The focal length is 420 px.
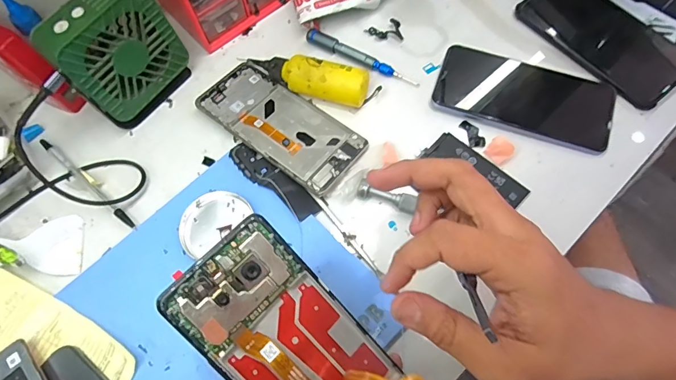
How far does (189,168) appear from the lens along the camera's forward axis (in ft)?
1.311

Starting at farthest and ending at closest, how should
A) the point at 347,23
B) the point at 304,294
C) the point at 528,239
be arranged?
the point at 347,23, the point at 304,294, the point at 528,239

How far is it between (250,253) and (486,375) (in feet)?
0.467

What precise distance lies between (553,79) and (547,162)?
0.284 feet

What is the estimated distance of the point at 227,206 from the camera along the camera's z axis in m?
0.371

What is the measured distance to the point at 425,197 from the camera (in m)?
0.258

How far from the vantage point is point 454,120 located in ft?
1.320

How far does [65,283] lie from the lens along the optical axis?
0.357 meters

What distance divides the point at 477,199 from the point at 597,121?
23.5 centimetres

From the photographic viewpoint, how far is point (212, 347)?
0.229m

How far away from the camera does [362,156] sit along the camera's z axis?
0.387 metres

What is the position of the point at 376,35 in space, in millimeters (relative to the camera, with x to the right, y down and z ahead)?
(42, -165, 446)

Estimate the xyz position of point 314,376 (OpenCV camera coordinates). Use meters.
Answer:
(-0.014, 0.113, 0.252)

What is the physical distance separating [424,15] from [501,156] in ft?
0.611

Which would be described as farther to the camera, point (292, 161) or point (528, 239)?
point (292, 161)

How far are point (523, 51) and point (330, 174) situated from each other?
0.236 m

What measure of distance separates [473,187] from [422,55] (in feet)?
0.811

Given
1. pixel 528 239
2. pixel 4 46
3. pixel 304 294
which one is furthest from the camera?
pixel 4 46

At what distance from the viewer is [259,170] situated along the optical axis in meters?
0.383

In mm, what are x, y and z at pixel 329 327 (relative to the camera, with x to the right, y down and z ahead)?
(-5, 86, 260)

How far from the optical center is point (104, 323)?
33.4 centimetres

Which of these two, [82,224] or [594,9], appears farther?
[594,9]
